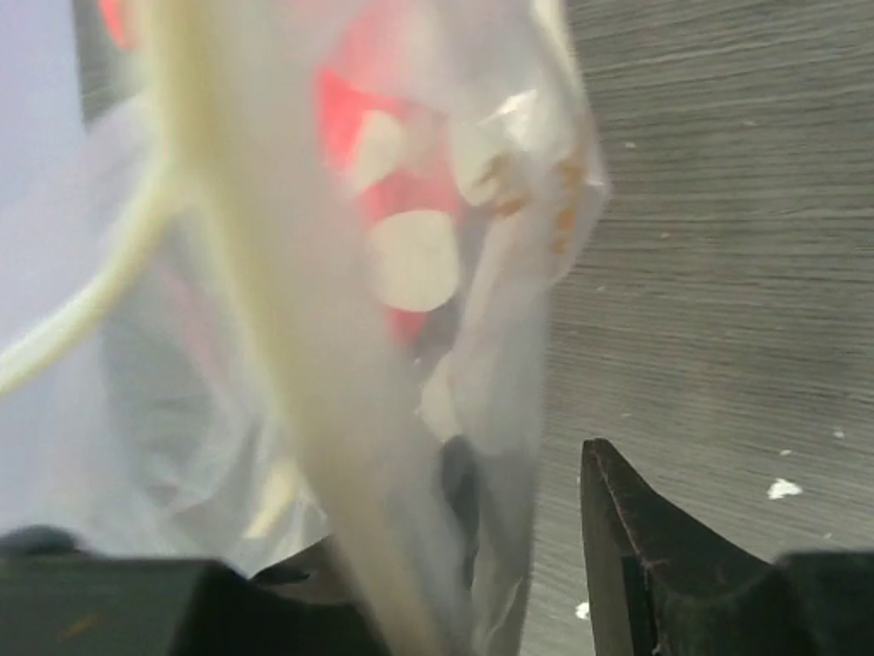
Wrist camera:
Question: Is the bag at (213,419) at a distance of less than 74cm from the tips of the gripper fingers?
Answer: yes

